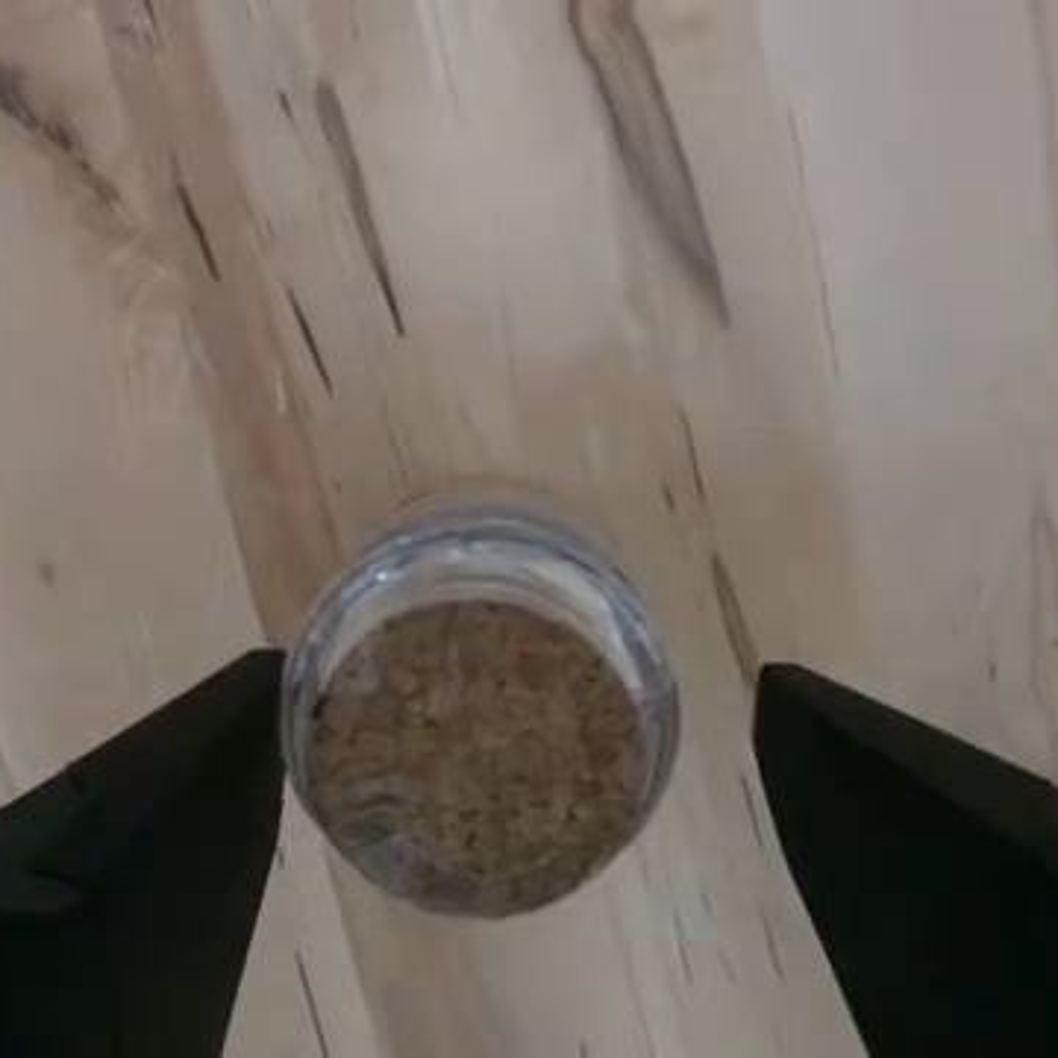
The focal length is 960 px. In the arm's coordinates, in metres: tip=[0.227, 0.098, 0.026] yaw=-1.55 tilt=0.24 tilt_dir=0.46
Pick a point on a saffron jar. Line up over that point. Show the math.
Saffron jar: pixel (480, 700)
Where the gripper would land: (530, 699)
Gap right in the image ≈ -0.005 m
Gap up in the image ≈ 0.007 m
Image right, in the arm's axes = (cos(yaw), sin(yaw)) = (cos(-1.55), sin(-1.55)) = (0.021, -1.000)
Image up, in the arm's axes = (-sin(yaw), cos(yaw)) = (1.000, 0.021)
Move = gap right × image right + gap up × image up = -0.005 × (0.021, -1.000) + 0.007 × (1.000, 0.021) = (0.007, 0.005) m
Target = tip + move = (0.227, 0.098) + (0.007, 0.005) = (0.234, 0.103) m
Length of the move = √(0.007² + 0.005²) = 0.009 m
Already lined up (within 0.02 m)? 0.009 < 0.02, so yes
